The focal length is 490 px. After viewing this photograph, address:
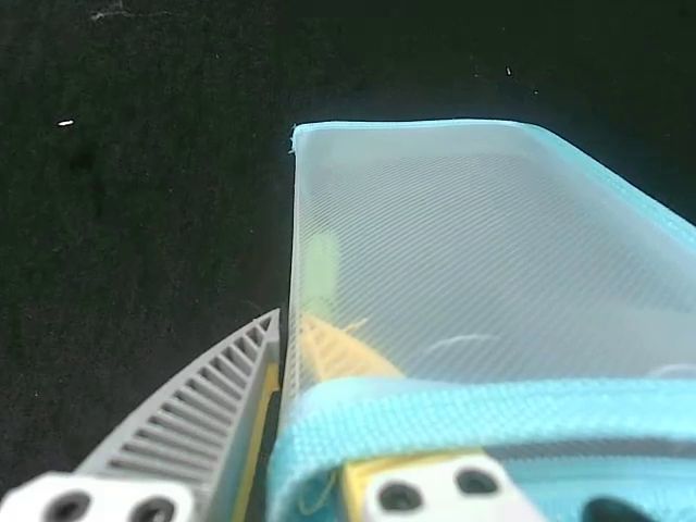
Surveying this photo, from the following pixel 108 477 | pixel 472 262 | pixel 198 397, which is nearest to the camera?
pixel 108 477

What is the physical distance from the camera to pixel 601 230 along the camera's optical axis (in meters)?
0.224

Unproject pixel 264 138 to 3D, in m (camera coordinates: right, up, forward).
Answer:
(-0.037, 0.061, 0.258)

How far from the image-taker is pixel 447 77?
0.264 metres

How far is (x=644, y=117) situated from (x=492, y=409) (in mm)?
241

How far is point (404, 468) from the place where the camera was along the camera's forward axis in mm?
77

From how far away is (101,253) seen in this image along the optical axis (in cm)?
24.9

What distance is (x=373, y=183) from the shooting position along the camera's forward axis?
0.241m

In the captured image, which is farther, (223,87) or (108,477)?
(223,87)

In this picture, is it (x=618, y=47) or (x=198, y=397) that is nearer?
(x=198, y=397)

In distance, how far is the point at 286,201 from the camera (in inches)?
10.09

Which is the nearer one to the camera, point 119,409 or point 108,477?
point 108,477

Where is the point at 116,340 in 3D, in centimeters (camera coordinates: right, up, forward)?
(-10.8, -4.3, 24.6)

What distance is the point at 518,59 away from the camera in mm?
265

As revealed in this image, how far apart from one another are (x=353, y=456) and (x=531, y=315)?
14.0 cm

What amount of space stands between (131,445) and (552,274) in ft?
0.595

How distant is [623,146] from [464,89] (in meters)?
0.089

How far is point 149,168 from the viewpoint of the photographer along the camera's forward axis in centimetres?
25.4

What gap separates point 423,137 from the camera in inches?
10.06

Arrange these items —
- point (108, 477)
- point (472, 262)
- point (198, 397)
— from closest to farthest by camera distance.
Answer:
point (108, 477) < point (198, 397) < point (472, 262)

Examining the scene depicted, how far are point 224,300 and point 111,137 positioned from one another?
10.2 cm

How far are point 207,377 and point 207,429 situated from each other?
0.017m

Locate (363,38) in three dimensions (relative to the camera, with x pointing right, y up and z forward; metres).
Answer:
(0.015, 0.115, 0.264)
